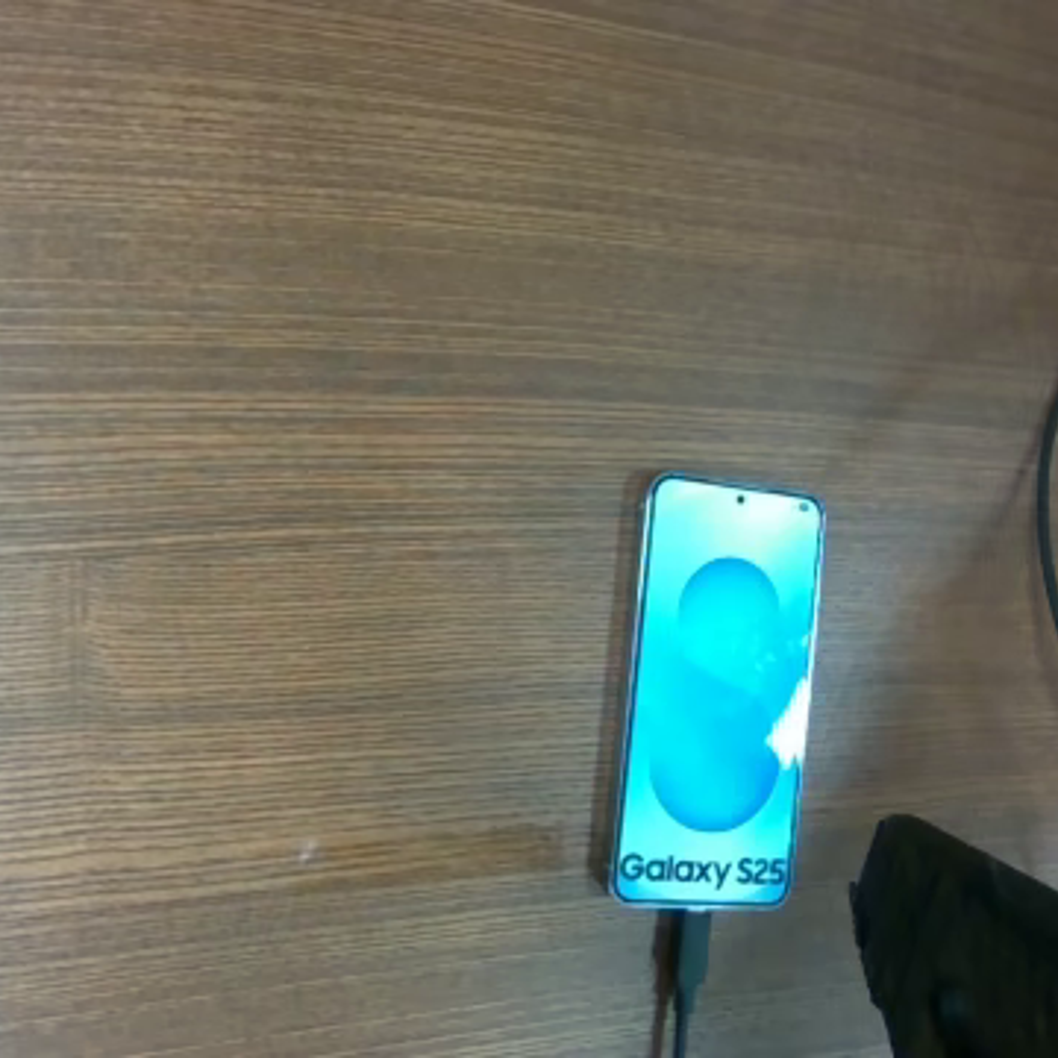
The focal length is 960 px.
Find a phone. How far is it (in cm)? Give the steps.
Location: (727, 606)
Edge pixels: (697, 907), (737, 486)
Size in the image = sqrt((737 - 697)**2 + (907 - 486)**2) = 423 px
True size ~ 14.5 cm
Depth = focal length * true size / size in the image = 960 * 14.5 / 423 = 32.9 cm
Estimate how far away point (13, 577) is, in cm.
27.6
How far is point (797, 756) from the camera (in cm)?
33.6
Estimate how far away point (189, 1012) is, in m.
0.29
